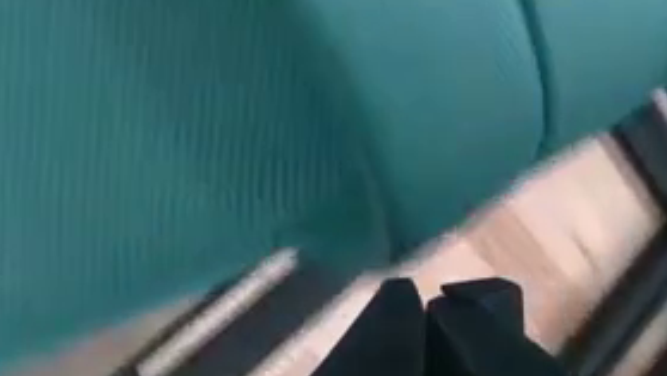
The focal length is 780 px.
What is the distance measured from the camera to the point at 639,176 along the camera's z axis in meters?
0.41

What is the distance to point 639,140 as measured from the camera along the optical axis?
40.5 cm

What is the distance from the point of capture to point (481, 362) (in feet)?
0.26

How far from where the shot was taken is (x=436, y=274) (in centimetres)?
36.8

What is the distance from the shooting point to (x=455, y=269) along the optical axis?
0.37m

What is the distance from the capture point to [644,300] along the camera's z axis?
0.41 metres

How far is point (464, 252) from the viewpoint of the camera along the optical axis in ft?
1.22

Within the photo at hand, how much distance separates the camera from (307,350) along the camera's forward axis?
343 mm

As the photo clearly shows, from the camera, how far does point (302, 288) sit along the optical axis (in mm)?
340
